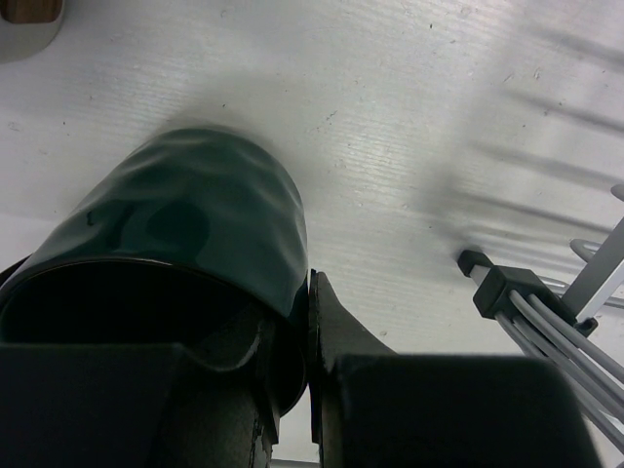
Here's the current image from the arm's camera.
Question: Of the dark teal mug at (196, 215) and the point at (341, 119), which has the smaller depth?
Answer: The dark teal mug at (196, 215).

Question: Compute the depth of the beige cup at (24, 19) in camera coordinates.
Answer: Roughly 11.7cm.

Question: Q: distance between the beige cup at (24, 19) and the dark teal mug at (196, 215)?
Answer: Roughly 8.6cm.

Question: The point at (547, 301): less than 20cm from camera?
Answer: Yes.

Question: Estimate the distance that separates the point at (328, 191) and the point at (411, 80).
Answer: Roughly 6.0cm.

